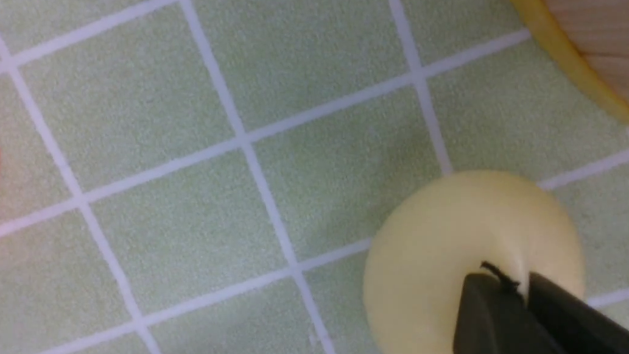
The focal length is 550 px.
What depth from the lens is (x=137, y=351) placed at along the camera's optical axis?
6.32 inches

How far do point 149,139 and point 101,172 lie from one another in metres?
0.016

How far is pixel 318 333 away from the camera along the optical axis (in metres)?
0.160

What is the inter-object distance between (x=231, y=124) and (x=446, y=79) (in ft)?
0.184

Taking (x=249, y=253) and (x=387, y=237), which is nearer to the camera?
(x=387, y=237)

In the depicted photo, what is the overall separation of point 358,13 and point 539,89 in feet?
0.163

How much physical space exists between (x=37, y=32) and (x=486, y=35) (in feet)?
0.366

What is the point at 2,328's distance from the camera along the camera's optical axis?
0.515 ft

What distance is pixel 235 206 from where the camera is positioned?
14.9 centimetres

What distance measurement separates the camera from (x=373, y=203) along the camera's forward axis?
0.150m

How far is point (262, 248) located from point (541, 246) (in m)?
0.071

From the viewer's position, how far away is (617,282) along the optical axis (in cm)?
15.8

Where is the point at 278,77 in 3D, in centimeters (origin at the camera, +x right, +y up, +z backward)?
(-0.9, 2.5, -14.0)

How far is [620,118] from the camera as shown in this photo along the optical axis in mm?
141

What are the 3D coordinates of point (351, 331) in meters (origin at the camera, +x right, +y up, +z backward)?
(0.011, -0.045, -0.161)

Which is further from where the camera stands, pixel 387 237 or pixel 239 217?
pixel 239 217

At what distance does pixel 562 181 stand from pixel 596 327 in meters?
0.065

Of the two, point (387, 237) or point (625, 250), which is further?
point (625, 250)

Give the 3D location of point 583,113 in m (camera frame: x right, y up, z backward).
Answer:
(0.069, 0.016, -0.145)

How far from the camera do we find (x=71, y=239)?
0.151 m

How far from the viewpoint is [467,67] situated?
0.140 metres
